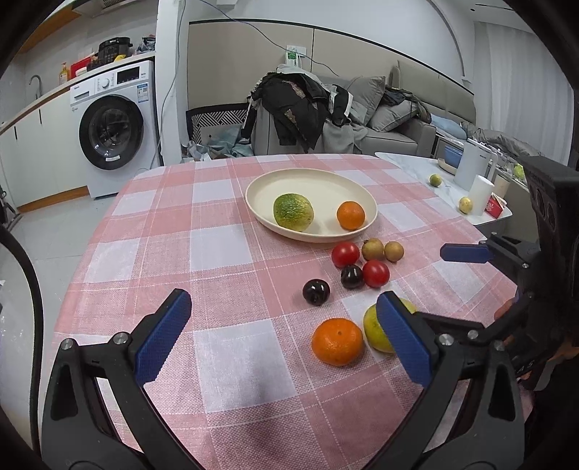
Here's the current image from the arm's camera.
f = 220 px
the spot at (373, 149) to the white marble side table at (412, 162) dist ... 0.449 meters.
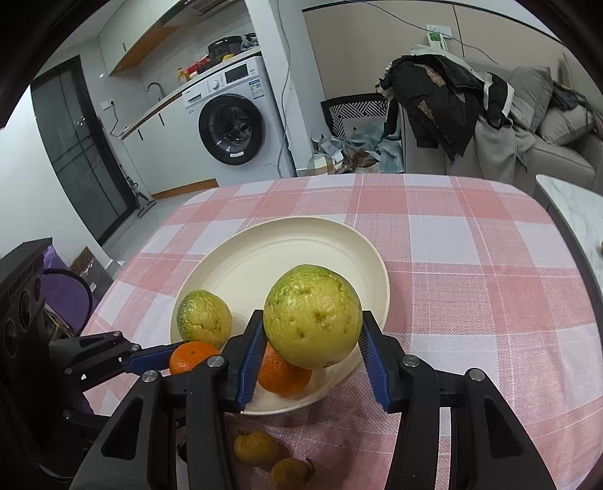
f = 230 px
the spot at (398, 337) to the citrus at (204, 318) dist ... 0.142 meters.
